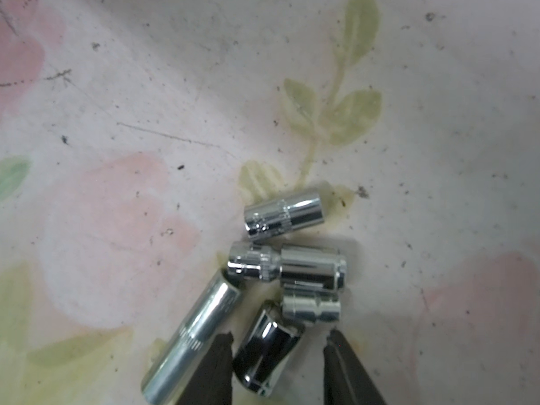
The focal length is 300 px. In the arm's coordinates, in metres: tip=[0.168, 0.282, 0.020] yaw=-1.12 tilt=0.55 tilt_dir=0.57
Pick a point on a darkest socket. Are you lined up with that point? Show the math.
Darkest socket: at (264, 356)
Where the gripper would land: (276, 350)
Gap right in the image ≈ -0.003 m
Gap up in the image ≈ 0.000 m
Image right, in the arm's axes = (cos(yaw), sin(yaw)) = (cos(-1.12), sin(-1.12)) = (0.436, -0.900)
Image up, in the arm's axes = (-sin(yaw), cos(yaw)) = (0.900, 0.436)
Move = gap right · image right + gap up · image up = -0.003 · (0.436, -0.900) + 0.000 · (0.900, 0.436) = (-0.001, 0.003) m
Goal = tip + move = (0.168, 0.282) + (-0.001, 0.003) = (0.167, 0.285) m
Distance to move = √((-0.001)² + 0.003²) = 0.003 m
Lined up (within 0.02 m)? 0.003 < 0.02, so yes
